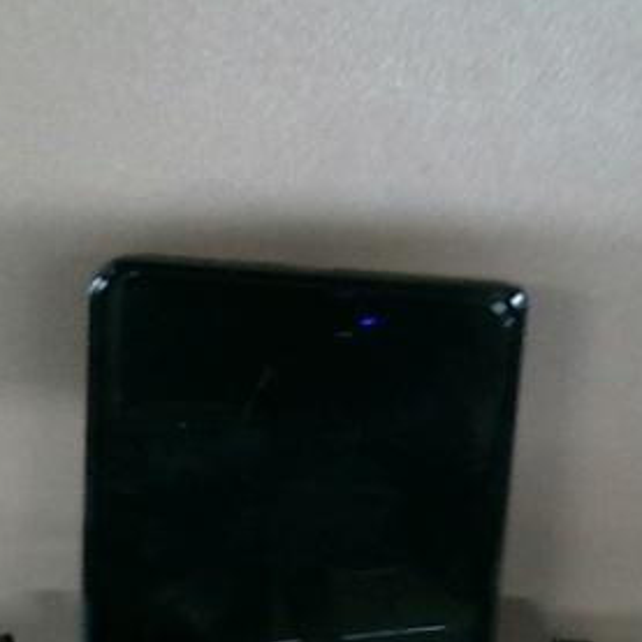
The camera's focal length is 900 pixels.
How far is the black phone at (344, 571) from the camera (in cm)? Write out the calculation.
True size ≈ 6.8 cm
Endpoints: (85, 559), (497, 579)
Size in the image = √((497 - 85)² + (579 - 559)²) = 412 px
Distance = focal length × true size / size in the image = 900 × 6.8 / 412 = 14.9 cm
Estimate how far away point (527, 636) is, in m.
0.161
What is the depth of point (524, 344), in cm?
15.1
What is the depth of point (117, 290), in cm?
14.0
